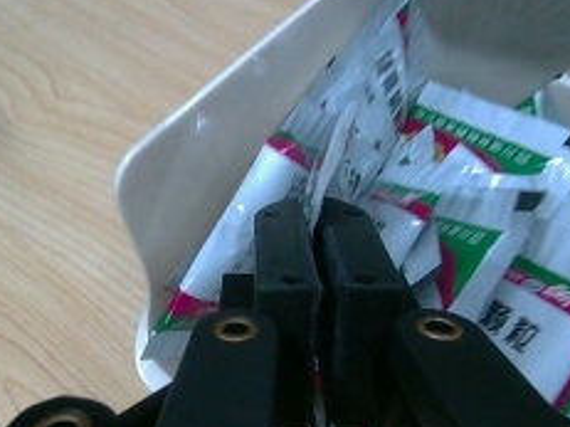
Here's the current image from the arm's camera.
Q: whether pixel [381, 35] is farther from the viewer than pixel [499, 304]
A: yes
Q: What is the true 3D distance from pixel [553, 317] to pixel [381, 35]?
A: approximately 9.4 centimetres
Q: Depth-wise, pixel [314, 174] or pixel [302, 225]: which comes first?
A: pixel [302, 225]
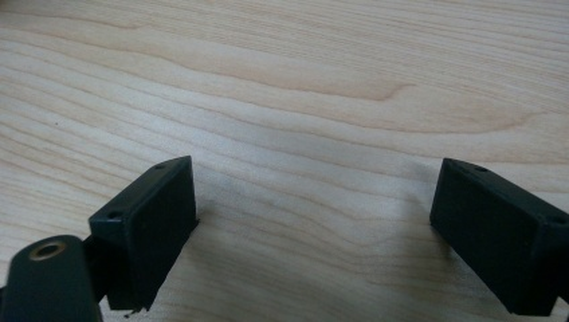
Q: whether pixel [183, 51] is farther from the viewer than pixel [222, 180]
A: yes
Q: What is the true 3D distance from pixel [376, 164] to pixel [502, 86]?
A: approximately 7.2 centimetres
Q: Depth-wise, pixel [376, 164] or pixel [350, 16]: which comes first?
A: pixel [376, 164]
